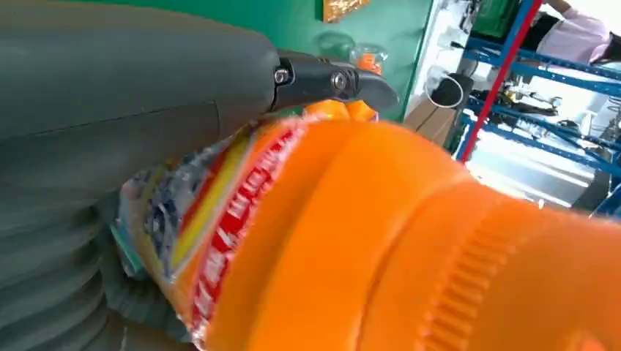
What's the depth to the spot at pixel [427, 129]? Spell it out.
Eighty-nine centimetres
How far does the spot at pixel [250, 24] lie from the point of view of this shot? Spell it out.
Thirty-three centimetres
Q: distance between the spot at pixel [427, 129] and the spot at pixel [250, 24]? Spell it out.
Sixty-eight centimetres
